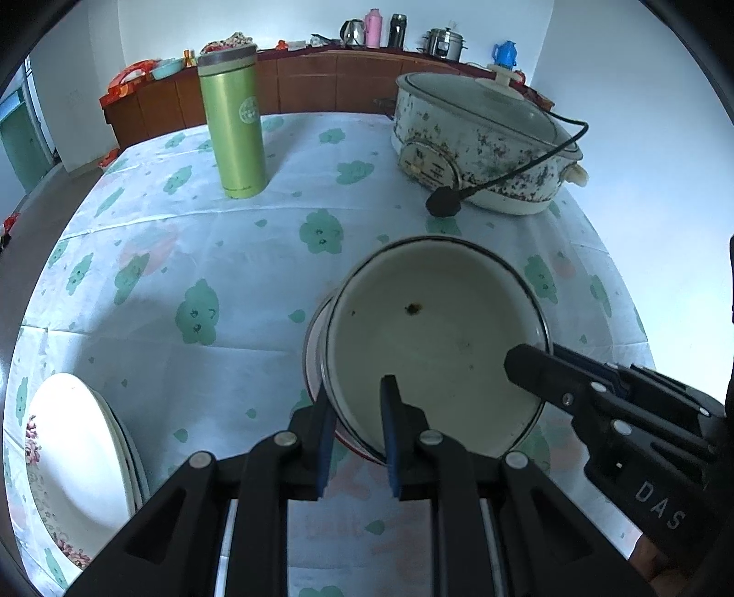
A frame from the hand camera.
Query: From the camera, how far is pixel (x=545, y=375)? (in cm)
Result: approximately 9.4 centimetres
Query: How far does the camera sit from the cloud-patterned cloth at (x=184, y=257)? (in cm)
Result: approximately 25.1 centimetres
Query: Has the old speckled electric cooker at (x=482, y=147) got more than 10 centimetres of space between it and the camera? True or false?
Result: true
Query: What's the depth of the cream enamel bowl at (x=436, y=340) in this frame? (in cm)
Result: approximately 14.9 centimetres
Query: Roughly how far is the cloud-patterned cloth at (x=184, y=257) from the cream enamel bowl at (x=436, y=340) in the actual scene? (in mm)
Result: approximately 260 millimetres
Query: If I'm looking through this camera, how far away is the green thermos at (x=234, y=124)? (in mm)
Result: approximately 220 millimetres
